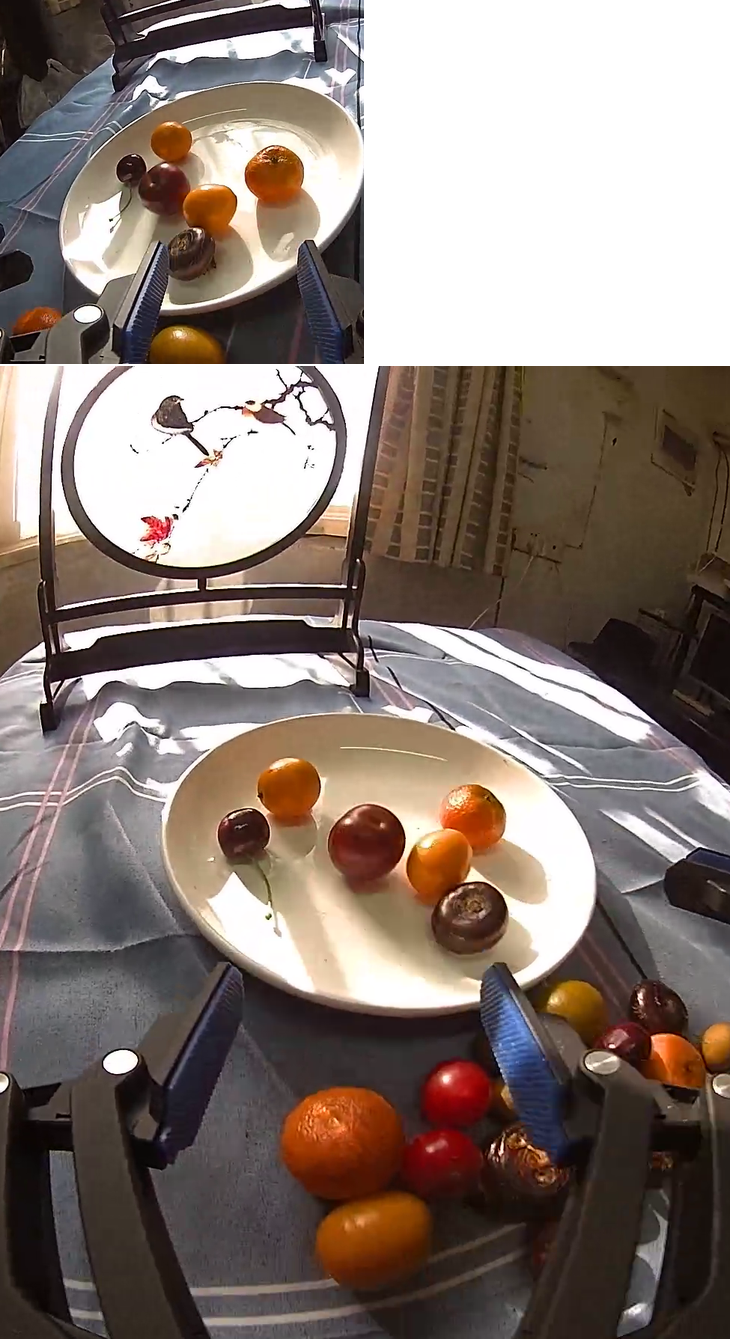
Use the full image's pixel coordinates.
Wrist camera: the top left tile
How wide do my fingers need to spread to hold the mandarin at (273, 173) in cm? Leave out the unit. 4.2
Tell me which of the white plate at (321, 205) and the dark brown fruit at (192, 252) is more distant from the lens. white plate
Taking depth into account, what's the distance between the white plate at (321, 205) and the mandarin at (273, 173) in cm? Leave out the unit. 4.2
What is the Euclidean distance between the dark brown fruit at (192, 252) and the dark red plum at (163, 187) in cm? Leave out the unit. 7.2
